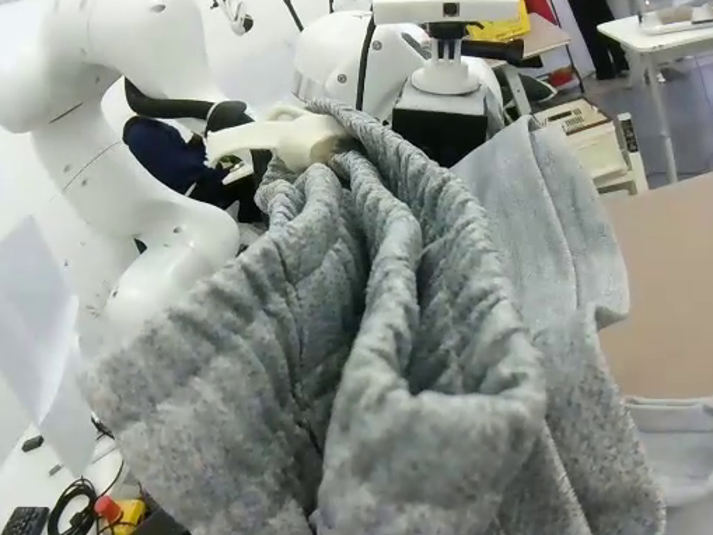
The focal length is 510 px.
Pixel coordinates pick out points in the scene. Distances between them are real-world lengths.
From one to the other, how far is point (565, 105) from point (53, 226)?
9.033ft

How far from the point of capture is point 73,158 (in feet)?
1.958

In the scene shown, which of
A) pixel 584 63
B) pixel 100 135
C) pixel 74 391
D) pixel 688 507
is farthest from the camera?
pixel 584 63

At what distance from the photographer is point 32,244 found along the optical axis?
973mm

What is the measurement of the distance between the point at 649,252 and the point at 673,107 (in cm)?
300.0

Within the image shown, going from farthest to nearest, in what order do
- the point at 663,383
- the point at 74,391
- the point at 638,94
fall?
the point at 638,94, the point at 74,391, the point at 663,383

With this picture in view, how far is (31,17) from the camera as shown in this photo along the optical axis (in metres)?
2.098

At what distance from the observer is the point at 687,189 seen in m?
0.636

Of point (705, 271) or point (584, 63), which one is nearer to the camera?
point (705, 271)

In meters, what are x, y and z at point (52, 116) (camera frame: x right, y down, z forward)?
(-0.390, -0.192, 0.550)

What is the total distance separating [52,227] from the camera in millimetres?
2592

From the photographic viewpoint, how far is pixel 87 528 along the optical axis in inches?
28.28

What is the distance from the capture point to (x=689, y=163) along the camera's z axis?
220.4 centimetres

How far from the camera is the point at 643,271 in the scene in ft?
1.811

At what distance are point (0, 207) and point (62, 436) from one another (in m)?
2.137

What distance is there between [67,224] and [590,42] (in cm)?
405.4

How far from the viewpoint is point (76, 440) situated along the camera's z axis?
70.7 cm

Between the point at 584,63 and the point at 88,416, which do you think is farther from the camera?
the point at 584,63

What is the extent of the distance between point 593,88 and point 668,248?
12.052ft

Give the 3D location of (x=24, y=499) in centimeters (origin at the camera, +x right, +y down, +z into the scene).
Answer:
(-73.3, 50.2, 86.3)

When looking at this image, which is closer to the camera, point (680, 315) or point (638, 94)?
point (680, 315)

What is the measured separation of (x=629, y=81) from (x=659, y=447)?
12.948 ft

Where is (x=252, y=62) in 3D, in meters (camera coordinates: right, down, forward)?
(-0.504, -0.984, 2.279)
